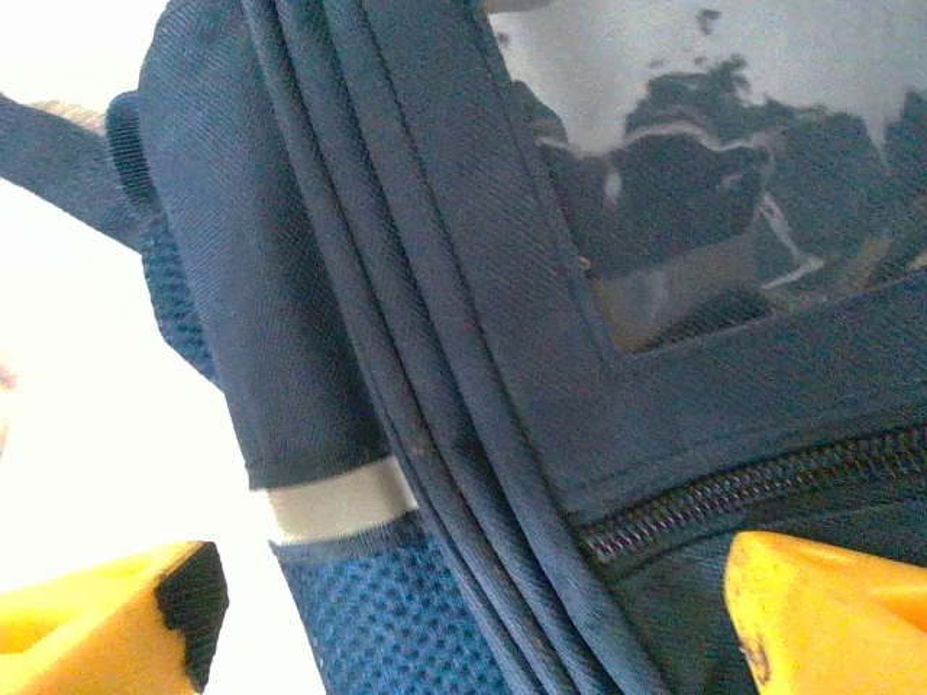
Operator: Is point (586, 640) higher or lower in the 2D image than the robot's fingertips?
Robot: In the 2D image, point (586, 640) appears lower than the robot's fingertips.
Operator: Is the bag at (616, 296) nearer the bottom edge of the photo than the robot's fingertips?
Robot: No.
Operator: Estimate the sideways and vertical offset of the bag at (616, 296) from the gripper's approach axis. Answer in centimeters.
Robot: Go 2.7 centimeters right and 3.6 centimeters up.
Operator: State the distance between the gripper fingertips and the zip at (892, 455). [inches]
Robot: roughly 2.7 inches
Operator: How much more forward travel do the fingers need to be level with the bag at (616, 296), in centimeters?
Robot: Roughly 3.0 centimeters ahead of the tips.
